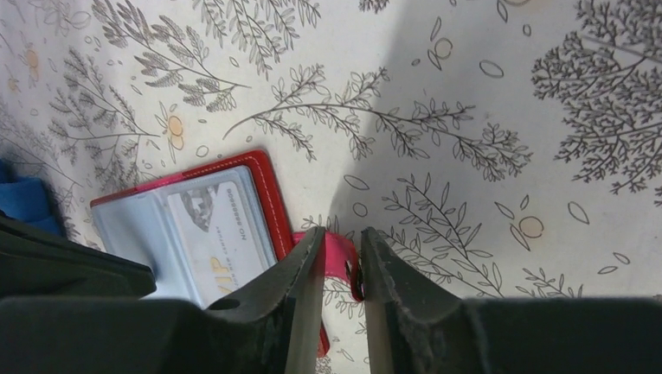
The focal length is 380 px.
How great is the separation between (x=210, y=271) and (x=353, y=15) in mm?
142

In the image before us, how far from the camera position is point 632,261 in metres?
0.107

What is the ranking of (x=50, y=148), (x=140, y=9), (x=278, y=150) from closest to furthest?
1. (x=278, y=150)
2. (x=140, y=9)
3. (x=50, y=148)

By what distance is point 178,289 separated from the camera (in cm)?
21.8

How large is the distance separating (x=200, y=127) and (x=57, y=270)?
10.3 centimetres

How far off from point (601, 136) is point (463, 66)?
45mm

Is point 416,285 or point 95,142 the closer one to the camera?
point 416,285

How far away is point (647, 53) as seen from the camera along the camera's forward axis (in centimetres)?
9.3

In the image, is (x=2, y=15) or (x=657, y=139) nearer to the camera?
(x=657, y=139)

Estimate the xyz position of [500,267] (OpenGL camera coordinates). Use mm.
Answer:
(59, -28, -127)

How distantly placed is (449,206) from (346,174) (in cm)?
4.2

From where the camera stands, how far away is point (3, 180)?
30.7 cm

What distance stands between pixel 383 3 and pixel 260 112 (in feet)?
0.225

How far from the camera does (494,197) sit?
122 millimetres

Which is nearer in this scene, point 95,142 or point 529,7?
point 529,7

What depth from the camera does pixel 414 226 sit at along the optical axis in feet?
0.460

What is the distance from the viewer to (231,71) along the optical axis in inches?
6.53

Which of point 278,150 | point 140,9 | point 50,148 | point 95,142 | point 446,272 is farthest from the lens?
point 50,148

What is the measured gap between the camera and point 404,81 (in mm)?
128

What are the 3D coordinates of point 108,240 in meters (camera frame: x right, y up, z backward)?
(-0.142, -0.034, -0.242)

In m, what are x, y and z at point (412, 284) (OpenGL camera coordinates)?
(0.019, -0.023, -0.086)

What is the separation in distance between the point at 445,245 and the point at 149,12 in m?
0.174

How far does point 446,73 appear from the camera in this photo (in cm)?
12.0
